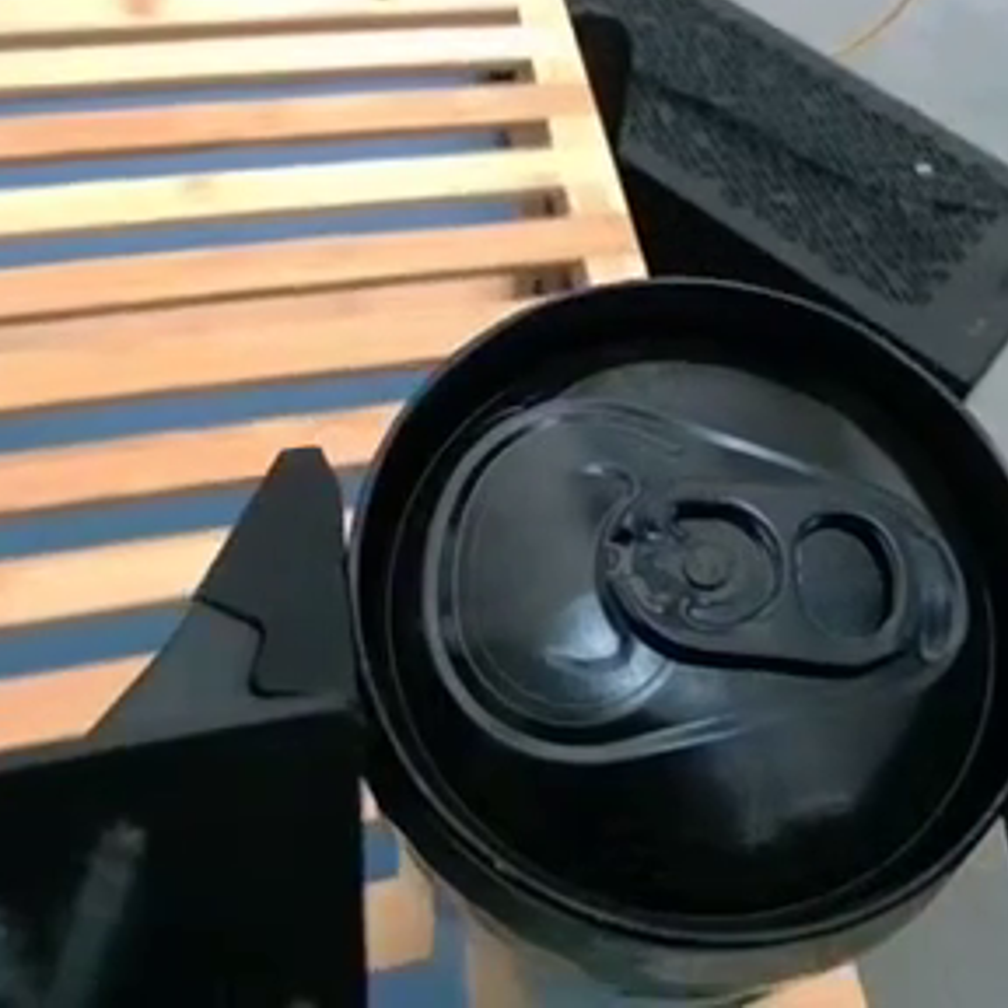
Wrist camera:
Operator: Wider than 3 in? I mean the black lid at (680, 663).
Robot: nope
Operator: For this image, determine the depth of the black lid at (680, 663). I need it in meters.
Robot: 0.091
